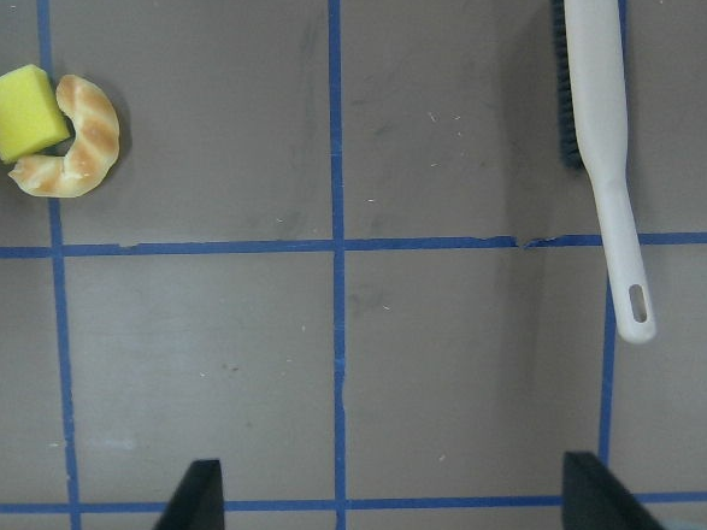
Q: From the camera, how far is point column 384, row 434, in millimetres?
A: About 504 mm.
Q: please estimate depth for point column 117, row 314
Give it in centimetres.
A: Looks like 48.8 cm.
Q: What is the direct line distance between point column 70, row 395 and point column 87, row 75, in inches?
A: 11.0 in
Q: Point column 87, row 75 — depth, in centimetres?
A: That's 46.6 cm.
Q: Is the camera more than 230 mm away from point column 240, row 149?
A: Yes
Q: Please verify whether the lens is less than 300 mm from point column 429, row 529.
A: No
